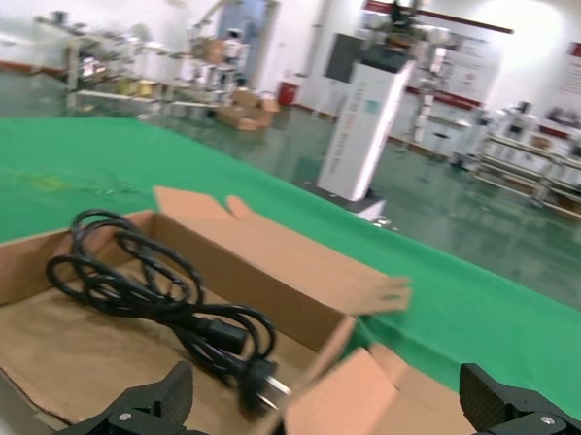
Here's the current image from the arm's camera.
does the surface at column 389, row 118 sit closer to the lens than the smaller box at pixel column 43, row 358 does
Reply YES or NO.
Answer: NO
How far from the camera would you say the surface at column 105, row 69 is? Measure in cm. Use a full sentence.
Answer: The surface at column 105, row 69 lies at roughly 431.9 cm from the camera.
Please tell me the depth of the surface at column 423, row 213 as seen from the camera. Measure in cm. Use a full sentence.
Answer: From the lens, the surface at column 423, row 213 is about 367.6 cm away.
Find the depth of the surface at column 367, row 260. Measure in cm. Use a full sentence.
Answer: From the viewpoint of this photo, the surface at column 367, row 260 is 58.1 cm away.
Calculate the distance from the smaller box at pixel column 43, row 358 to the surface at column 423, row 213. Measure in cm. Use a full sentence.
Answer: The distance from the smaller box at pixel column 43, row 358 to the surface at column 423, row 213 is 371.0 cm.
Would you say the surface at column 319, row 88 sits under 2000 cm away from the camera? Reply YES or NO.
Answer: YES
